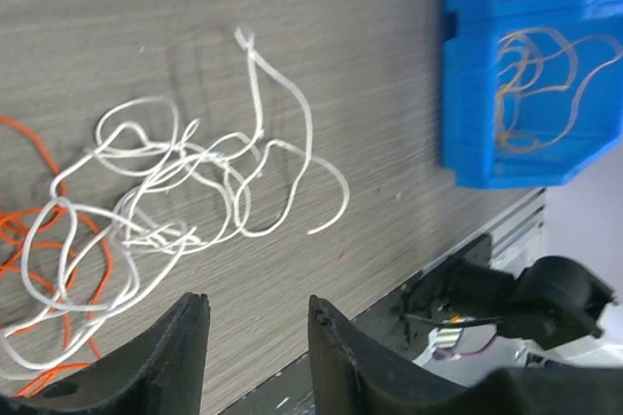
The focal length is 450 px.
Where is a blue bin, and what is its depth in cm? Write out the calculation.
Position in the image: (483, 164)
Opposite edges: (537, 14), (537, 186)
Span in the image = 186 − 14 = 172 px
Physical span ≈ 14.8 cm
Distance from the camera = focal length × physical span / span in the image = 450 × 14.8 / 172 = 38.7 cm
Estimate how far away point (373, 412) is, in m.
0.061
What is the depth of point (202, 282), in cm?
29.9
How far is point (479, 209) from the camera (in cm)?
56.5
